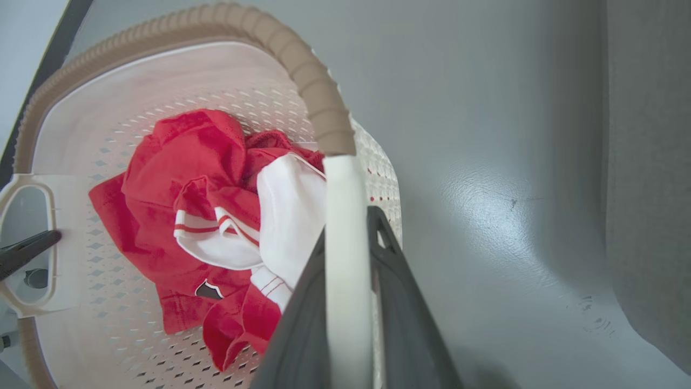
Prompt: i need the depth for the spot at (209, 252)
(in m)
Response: The spot at (209, 252) has a depth from the camera of 0.174 metres.

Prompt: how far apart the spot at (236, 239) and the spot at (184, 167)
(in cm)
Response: The estimated distance from the spot at (184, 167) to the spot at (236, 239) is 6.3 centimetres.

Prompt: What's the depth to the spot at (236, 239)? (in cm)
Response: In camera coordinates, the spot at (236, 239) has a depth of 17.4 centimetres.

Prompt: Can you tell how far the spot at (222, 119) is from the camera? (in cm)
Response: Looking through the camera, the spot at (222, 119) is about 18.1 centimetres away.

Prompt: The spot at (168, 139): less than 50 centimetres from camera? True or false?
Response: True.

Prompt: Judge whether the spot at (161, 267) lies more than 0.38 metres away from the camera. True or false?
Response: False.

